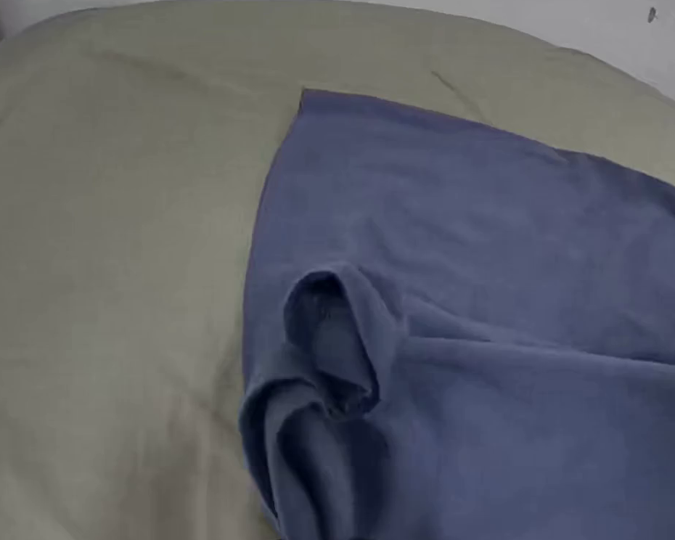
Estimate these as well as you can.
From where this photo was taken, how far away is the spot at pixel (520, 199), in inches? roughly 9.5in
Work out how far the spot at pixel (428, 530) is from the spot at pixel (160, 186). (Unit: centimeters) roughly 22.5cm
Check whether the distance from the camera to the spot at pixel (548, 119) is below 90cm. yes
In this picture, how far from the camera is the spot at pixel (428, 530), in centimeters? roughly 12.6cm
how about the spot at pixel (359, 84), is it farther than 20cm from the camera yes
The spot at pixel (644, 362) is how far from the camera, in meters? roughly 0.179m
